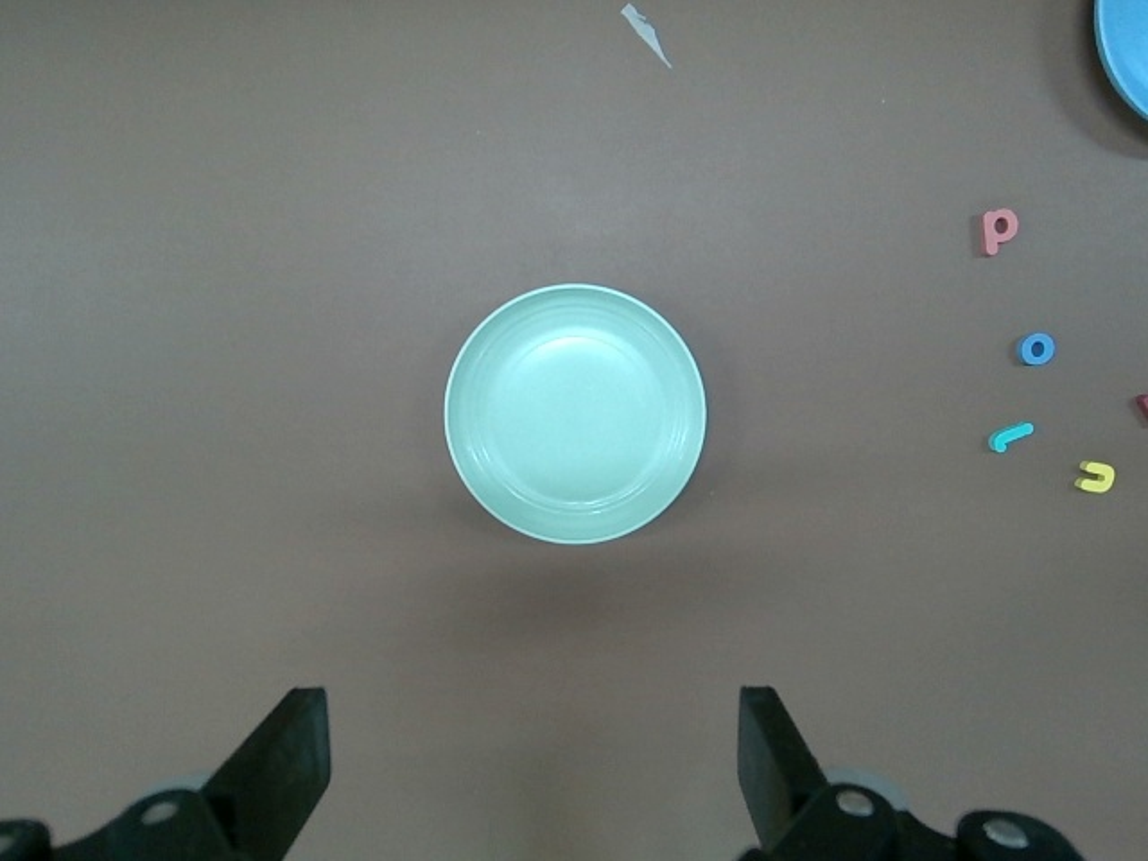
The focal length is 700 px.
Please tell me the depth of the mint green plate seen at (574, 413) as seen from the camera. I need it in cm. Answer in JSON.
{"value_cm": 54}

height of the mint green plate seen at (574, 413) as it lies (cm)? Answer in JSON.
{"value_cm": 2}

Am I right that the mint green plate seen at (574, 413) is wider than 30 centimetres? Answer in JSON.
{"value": false}

